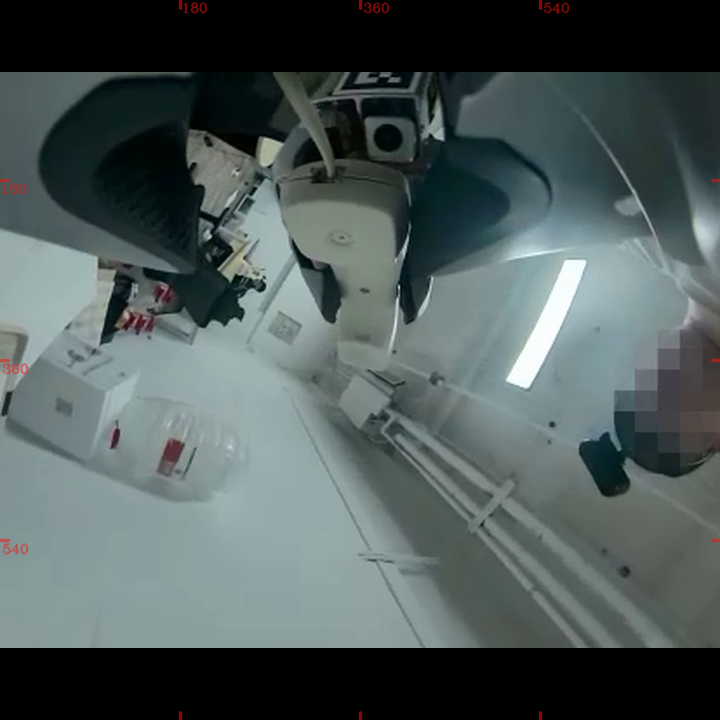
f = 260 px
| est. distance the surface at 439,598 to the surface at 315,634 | 942 mm |
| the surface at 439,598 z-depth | 1099 mm |
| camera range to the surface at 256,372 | 3342 mm |
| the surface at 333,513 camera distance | 1275 mm |
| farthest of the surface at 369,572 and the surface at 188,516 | the surface at 369,572 |
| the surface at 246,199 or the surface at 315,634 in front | the surface at 315,634 |
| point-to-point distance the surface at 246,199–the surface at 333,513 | 4914 mm |
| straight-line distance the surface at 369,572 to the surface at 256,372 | 2899 mm |
